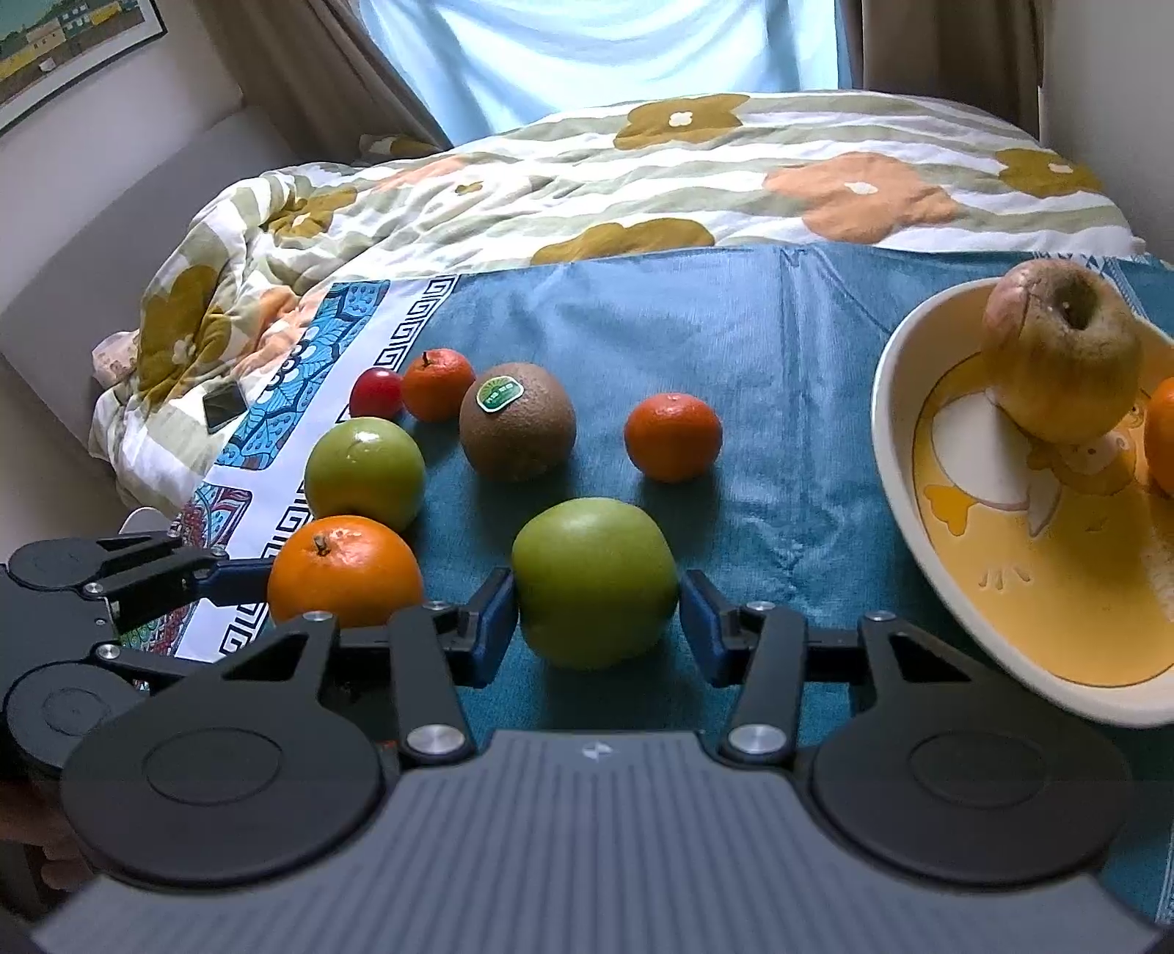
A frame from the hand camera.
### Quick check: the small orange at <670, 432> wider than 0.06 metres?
No.

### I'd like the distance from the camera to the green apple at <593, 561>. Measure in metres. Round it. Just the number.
0.13

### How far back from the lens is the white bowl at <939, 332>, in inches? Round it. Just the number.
8

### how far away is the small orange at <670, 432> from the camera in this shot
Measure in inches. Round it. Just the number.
8

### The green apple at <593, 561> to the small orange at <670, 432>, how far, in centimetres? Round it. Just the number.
8

